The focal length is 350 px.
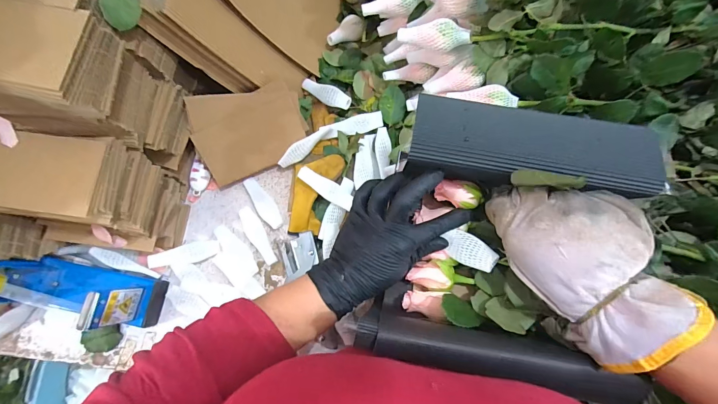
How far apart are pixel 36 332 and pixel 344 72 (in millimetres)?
575

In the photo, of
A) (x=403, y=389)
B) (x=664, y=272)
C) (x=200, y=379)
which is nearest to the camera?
(x=403, y=389)

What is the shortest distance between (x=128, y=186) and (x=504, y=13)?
449 millimetres

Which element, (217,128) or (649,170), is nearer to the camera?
(649,170)

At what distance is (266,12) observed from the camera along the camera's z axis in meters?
0.45

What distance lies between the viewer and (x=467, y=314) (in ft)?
1.06

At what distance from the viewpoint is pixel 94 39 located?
1.021ft

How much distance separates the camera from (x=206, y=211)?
51.6 cm

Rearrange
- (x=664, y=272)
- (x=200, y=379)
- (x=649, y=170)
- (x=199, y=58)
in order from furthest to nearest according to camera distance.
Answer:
(x=199, y=58) → (x=664, y=272) → (x=649, y=170) → (x=200, y=379)

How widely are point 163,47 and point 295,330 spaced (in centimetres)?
34.4

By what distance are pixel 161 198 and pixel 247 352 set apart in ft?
0.88

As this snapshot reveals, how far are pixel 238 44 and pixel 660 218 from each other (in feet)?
1.73

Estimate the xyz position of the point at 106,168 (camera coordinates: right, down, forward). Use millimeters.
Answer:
(-258, -35, 357)

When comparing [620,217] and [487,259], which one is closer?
[620,217]

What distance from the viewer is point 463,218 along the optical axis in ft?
1.15

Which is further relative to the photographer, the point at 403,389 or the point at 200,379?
the point at 200,379

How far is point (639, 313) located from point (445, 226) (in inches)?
6.27

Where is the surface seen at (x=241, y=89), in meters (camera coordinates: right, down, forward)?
(-0.158, -0.152, 0.470)

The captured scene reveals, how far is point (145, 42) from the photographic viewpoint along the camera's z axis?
1.224 feet

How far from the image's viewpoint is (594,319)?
27.0cm

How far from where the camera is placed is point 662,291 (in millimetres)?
252

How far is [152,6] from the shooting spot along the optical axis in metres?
0.35

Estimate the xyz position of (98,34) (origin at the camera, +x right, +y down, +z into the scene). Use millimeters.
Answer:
(-234, -151, 314)
